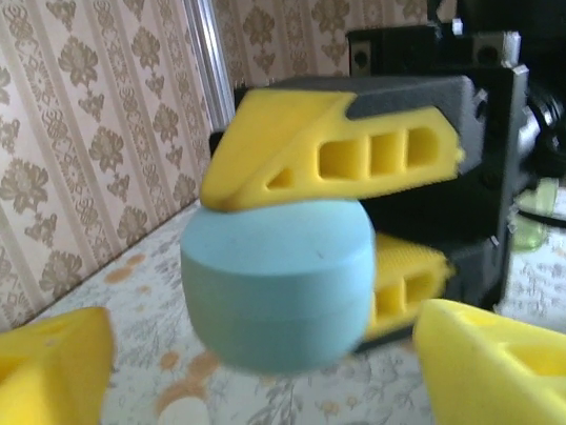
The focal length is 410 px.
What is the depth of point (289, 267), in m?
0.073
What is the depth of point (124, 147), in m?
0.670
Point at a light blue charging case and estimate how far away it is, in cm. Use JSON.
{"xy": [279, 277], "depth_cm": 7.2}
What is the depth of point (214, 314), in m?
0.077
